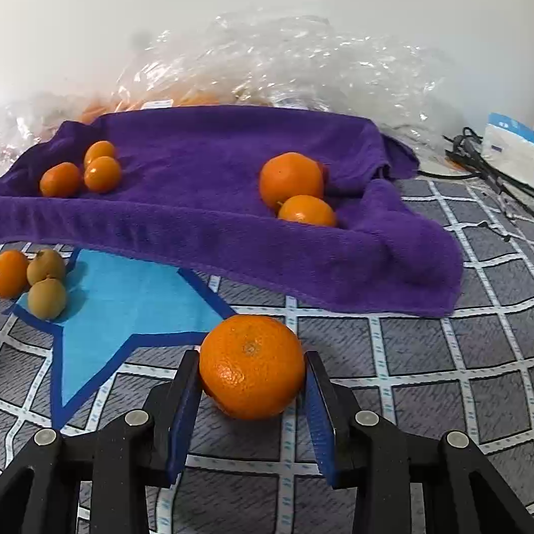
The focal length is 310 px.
**Question:** Judging by the image, how wide do you think the large orange is? Use a full sentence.
**Answer:** The span of the large orange from edge to edge is 3.6 cm.

**Question:** What depth would a depth sensor at the camera report for the purple towel? Use a full sentence.
**Answer:** The z-distance from the camera to the purple towel is 22.3 cm.

**Question:** which is nearer, the checked bedspread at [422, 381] or the large orange
Use a full sentence.
**Answer:** In the depth comparison of the checked bedspread and the large orange, the closer one is the large orange.

